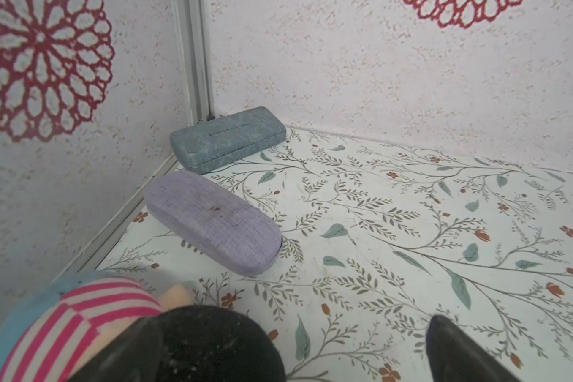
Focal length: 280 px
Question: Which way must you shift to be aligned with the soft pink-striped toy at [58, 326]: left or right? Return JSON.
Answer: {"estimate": "left"}

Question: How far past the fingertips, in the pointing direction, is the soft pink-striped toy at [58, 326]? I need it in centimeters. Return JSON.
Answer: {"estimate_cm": 4.1}

